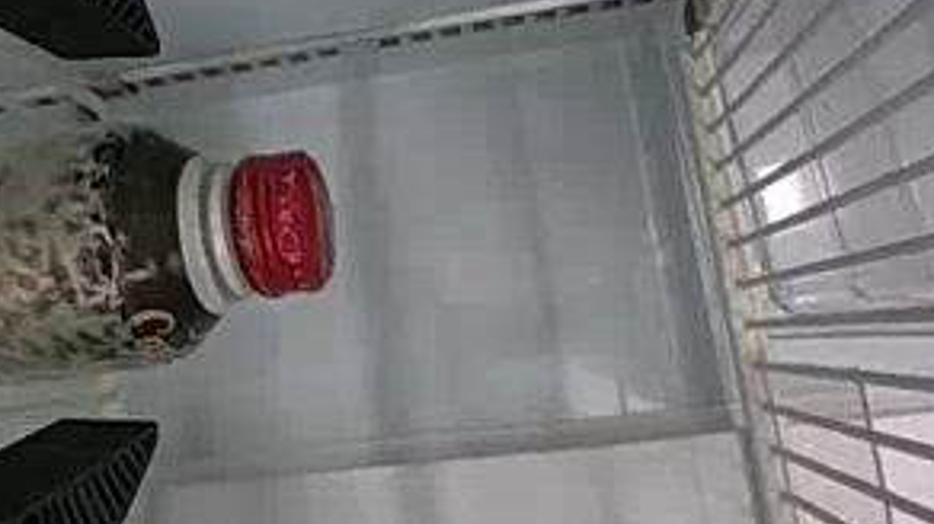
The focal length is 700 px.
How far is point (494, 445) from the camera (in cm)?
31.4
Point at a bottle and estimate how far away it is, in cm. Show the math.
Pixel: (4, 266)
Edge pixels: (61, 136), (88, 371)
Size in the image = sqrt((88 - 61)^2 + (371 - 136)^2) = 237 px
Actual size: about 5.9 cm
Distance from the camera = focal length * actual size / size in the image = 700 * 5.9 / 237 = 17.4 cm
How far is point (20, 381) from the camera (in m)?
0.18
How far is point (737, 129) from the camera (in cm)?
27.4
